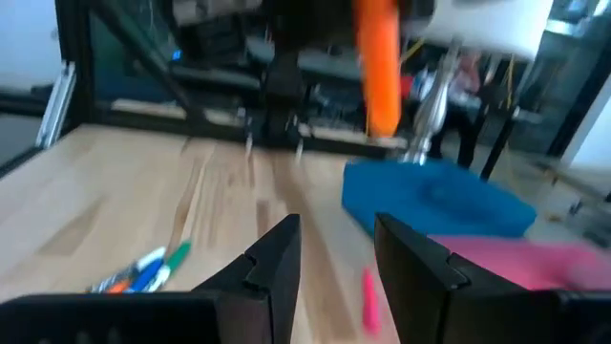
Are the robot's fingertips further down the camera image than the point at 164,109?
yes

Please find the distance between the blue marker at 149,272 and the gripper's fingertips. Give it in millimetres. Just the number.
252

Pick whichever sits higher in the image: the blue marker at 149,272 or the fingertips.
the fingertips

